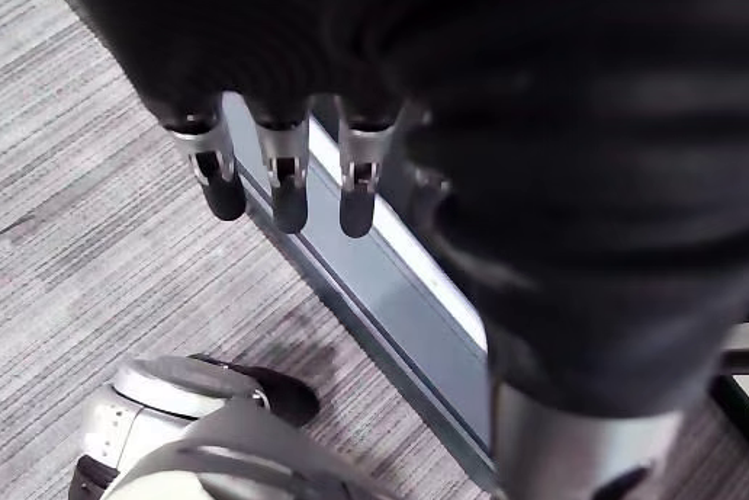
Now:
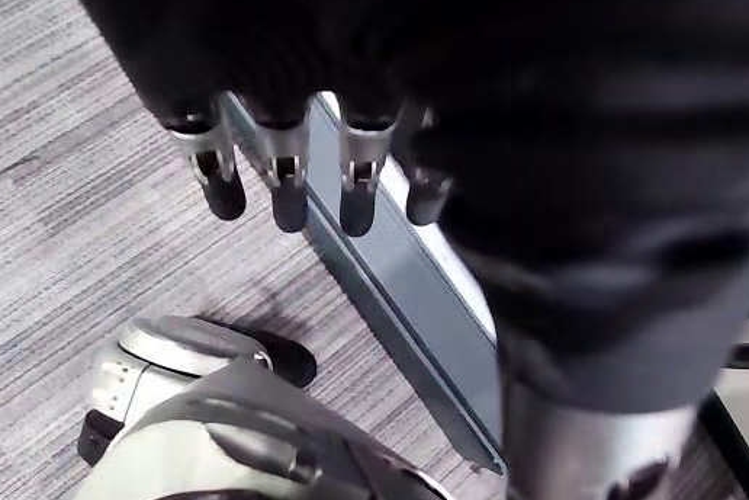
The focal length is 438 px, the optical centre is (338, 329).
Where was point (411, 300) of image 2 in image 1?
[403, 327]
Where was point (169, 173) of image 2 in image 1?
[159, 221]
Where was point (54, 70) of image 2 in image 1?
[47, 134]
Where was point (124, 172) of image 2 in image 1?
[116, 223]
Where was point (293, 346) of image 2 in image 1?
[292, 382]
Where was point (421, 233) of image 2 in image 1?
[408, 257]
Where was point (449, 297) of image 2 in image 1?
[442, 320]
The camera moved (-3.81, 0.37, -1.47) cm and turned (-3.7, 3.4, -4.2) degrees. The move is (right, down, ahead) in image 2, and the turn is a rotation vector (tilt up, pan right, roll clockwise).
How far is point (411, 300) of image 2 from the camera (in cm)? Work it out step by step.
Match in image 1: (403, 327)
Lens distortion: small
Without the rotation = (403, 327) rotated by (3.7, -3.4, 4.2) degrees = (378, 303)
Disparity in x = 378 - 411 = -33 px
Pixels from centre = 378 - 338 = 40 px
Depth = (focal length · move right - pixels from centre · move ahead) / disparity = (438 · (-3.81) - 40 · (-1.47)) / (-33) = (-1668.78 - (-58.8)) / (-33) = -1609.98 / (-33) = 48.8 cm
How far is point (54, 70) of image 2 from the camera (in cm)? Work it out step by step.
Match in image 1: (47, 134)
Lens distortion: small
Without the rotation = (47, 134) rotated by (3.7, -3.4, 4.2) degrees = (15, 66)
Disparity in x = 15 - 54 = -39 px
Pixels from centre = 15 - 338 = -323 px
Depth = (focal length · move right - pixels from centre · move ahead) / disparity = (438 · (-3.81) - (-323) · (-1.47)) / (-39) = (-1668.78 - 474.81) / (-39) = -2143.59 / (-39) = 55.0 cm
